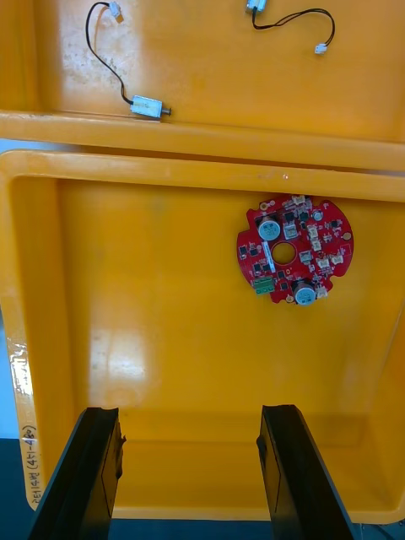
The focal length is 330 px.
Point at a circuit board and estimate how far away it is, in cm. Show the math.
Location: (321, 242)
Endpoints: (237, 250), (353, 250)
Size in the image = 353 - 237 = 116 px
Physical size ≈ 9.2 cm
Depth = focal length * physical size / size in the image = 330 * 9.2 / 116 = 26.2 cm
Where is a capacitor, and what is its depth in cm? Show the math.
Location: (267, 229)
Endpoints: (260, 224), (278, 236)
Size in the image = sqrt((278 - 260)^2 + (236 - 224)^2) = 22 px
Physical size ≈ 1.6 cm
Depth = focal length * physical size / size in the image = 330 * 1.6 / 22 = 24.0 cm
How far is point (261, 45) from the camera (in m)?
0.226
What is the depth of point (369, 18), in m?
0.222
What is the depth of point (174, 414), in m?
0.332
